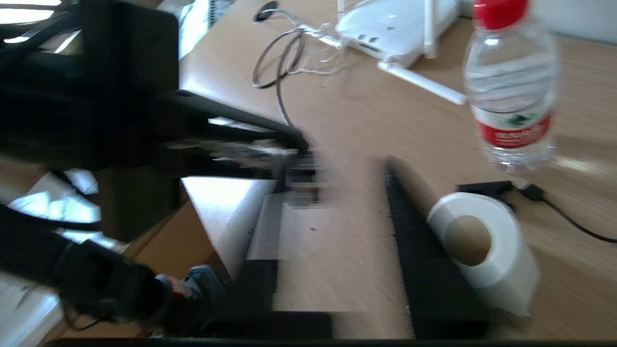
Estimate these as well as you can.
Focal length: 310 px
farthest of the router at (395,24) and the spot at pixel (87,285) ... The router at (395,24)
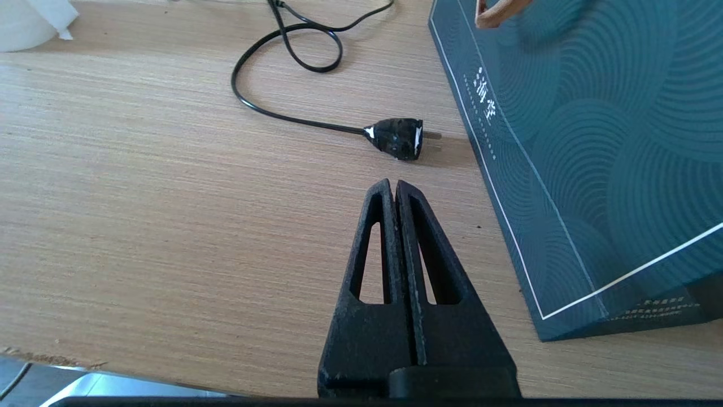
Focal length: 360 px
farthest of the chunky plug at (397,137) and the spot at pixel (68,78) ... The spot at pixel (68,78)
